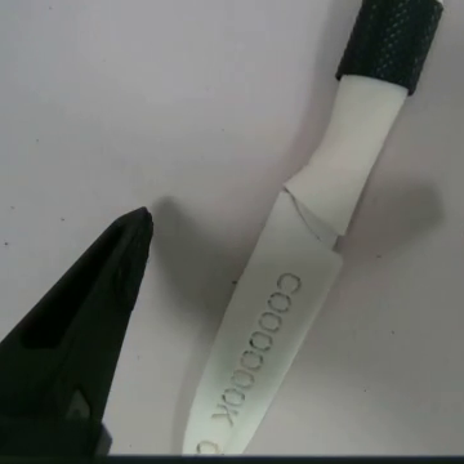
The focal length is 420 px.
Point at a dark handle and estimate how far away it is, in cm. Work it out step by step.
Position in the image: (396, 23)
Edges: (353, 27), (426, 53)
Apparent span = √((426 − 353)² + (53 − 27)²) = 77 px
True span ≈ 2.1 cm
Depth = focal length × true span ÷ apparent span = 420 × 2.1 ÷ 77 = 11.5 cm
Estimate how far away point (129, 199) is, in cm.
12.8
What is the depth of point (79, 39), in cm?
12.0
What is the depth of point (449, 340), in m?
0.141
